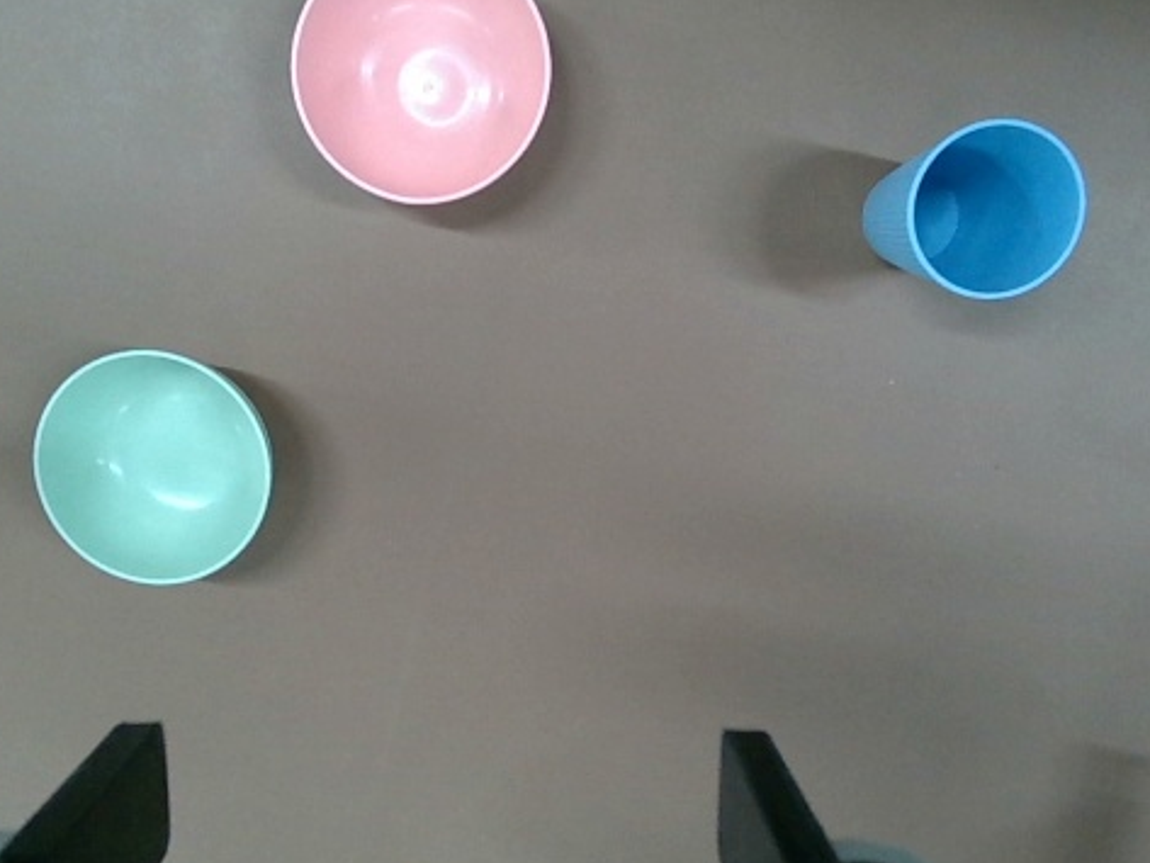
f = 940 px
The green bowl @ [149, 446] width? 13.3 centimeters
